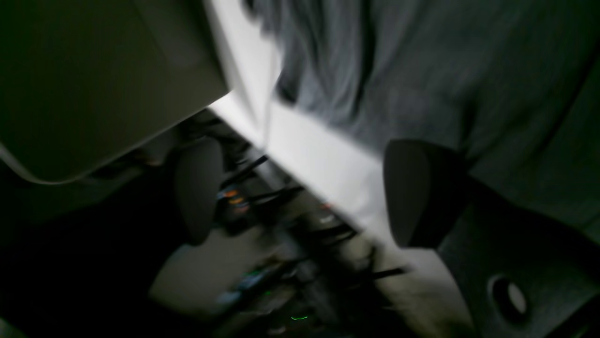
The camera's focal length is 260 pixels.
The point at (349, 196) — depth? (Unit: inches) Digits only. 18.1
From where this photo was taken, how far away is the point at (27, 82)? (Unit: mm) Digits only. 367
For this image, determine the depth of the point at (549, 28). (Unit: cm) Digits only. 12.3
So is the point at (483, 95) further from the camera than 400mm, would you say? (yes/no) No
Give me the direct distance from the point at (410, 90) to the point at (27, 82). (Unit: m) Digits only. 0.524
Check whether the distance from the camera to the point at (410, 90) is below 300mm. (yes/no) Yes
